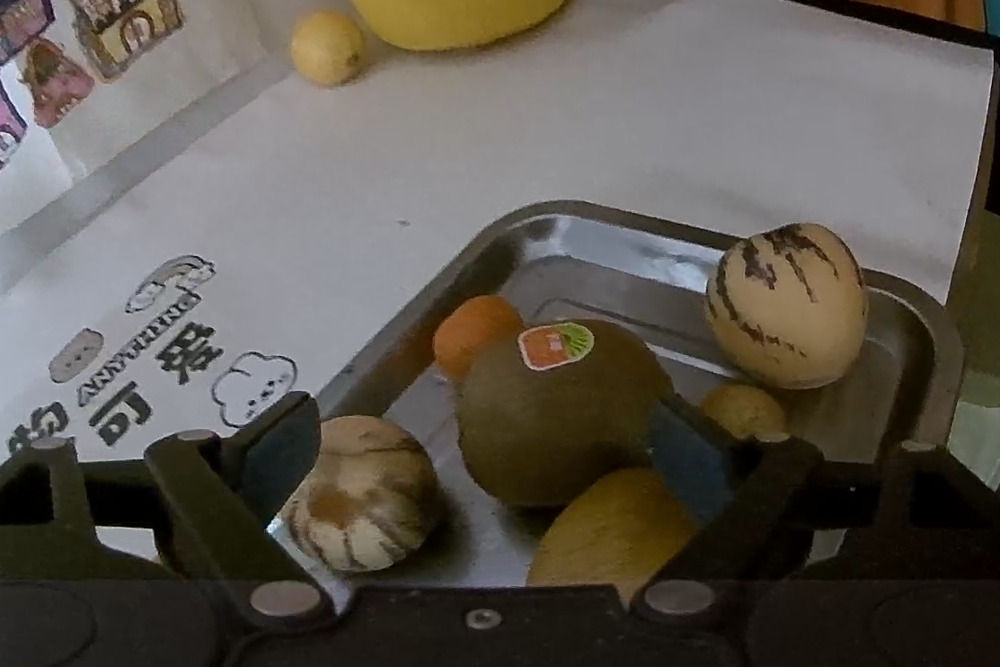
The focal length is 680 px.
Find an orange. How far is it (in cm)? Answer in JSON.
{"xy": [483, 319], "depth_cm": 23.7}
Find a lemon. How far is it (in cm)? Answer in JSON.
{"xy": [329, 47], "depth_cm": 46.2}
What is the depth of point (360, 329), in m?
0.289
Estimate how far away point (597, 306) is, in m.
0.264
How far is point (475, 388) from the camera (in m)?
0.193
